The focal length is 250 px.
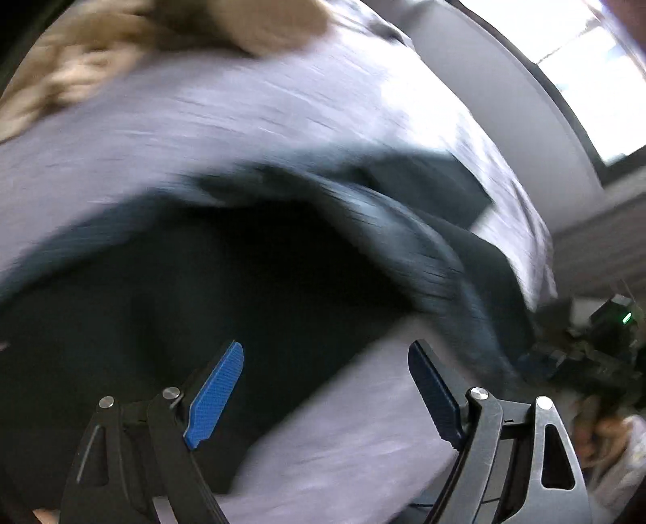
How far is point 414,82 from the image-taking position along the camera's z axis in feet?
1.35

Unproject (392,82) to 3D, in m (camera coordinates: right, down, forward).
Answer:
(0.127, -0.364, 0.355)

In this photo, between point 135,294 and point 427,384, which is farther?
point 135,294

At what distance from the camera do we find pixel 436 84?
1.583 ft

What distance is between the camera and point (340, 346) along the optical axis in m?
0.19

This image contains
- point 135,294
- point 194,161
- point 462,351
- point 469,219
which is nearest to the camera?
point 135,294

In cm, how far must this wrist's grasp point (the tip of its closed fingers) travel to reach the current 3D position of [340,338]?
6.2

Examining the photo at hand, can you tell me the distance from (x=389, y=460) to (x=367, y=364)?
0.337 feet

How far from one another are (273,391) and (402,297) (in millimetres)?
137

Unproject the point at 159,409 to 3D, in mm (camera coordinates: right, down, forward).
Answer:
(-52, 43, 57)

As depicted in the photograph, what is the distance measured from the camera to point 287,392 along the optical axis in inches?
6.36

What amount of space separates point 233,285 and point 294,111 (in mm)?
199

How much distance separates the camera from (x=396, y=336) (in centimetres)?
20.5

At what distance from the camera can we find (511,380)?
0.23m

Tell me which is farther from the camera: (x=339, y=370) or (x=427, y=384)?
(x=339, y=370)

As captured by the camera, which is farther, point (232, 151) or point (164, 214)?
point (232, 151)

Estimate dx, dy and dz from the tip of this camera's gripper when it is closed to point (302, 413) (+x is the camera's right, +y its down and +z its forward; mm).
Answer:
(-17, 66, 32)

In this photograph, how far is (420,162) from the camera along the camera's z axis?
304 millimetres

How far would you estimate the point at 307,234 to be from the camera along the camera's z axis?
0.666 feet

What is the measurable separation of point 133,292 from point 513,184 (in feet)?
2.39

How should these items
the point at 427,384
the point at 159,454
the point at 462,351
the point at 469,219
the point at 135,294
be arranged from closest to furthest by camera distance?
the point at 159,454
the point at 427,384
the point at 135,294
the point at 462,351
the point at 469,219

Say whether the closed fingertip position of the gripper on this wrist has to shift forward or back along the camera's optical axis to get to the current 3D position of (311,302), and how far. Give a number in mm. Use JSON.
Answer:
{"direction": "forward", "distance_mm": 58}

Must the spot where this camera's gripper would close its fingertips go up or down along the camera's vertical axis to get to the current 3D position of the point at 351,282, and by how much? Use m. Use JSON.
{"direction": "up", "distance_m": 0.028}

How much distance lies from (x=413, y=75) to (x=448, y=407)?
0.66 metres

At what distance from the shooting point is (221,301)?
160mm

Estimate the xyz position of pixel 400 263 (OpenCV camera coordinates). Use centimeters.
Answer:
(5.9, -0.9, 18.9)

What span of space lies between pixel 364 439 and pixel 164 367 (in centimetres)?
16.5
